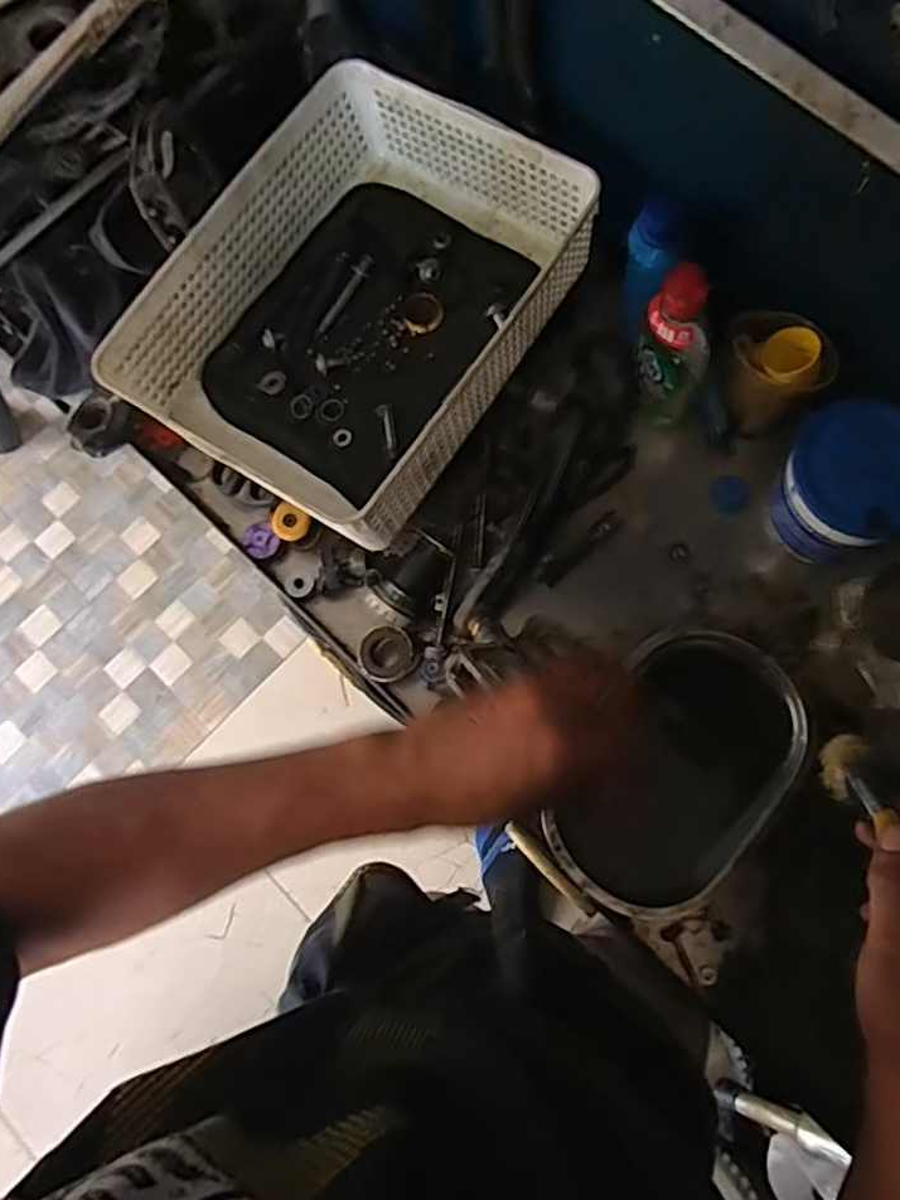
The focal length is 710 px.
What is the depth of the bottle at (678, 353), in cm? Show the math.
Opposite edges: (676, 265), (674, 424)
Physical span ~ 12.4 cm
Span in the image = sqrt((676 - 674)**2 + (424 - 265)**2) = 159 px
Depth = focal length * physical span / span in the image = 710 * 12.4 / 159 = 55.4 cm
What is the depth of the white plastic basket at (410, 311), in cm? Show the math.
Opposite edges: (477, 111), (232, 468)
Physical span ~ 34.1 cm
Span in the image = sqrt((477 - 232)**2 + (468 - 111)**2) = 433 px
Depth = focal length * physical span / span in the image = 710 * 34.1 / 433 = 55.9 cm
